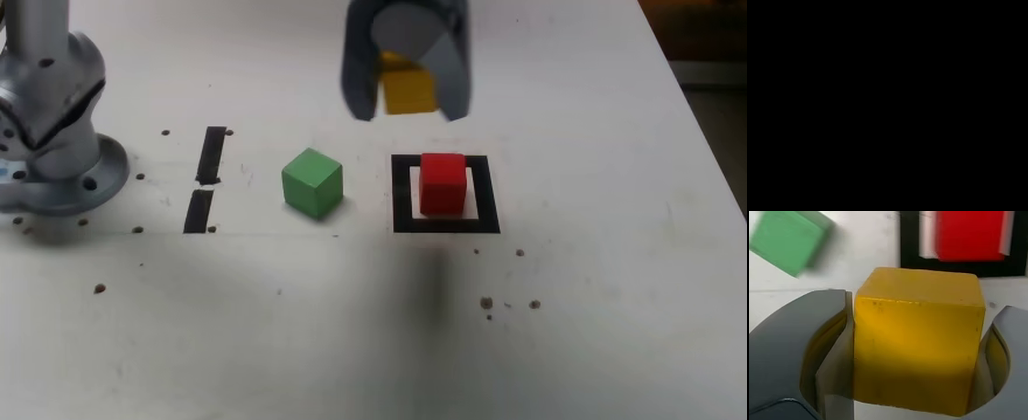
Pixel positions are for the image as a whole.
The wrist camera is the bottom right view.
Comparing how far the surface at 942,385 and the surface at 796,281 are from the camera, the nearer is the surface at 942,385.
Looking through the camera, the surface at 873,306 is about 0.102 m away.
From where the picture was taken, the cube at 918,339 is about 0.103 m away.
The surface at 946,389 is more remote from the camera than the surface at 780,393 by 0.033 m.
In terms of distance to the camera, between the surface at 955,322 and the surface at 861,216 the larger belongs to the surface at 861,216.
